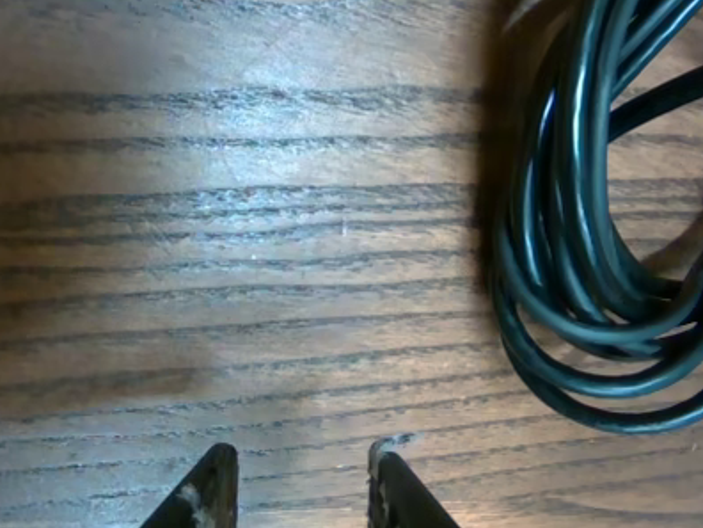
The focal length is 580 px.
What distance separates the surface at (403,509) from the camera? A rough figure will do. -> roughly 7 cm
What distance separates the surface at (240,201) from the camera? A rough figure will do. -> roughly 11 cm
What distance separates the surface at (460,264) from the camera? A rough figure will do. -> roughly 13 cm
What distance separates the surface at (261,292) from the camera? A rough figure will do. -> roughly 11 cm
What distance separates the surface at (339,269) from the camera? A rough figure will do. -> roughly 12 cm
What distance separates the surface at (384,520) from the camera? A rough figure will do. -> roughly 8 cm
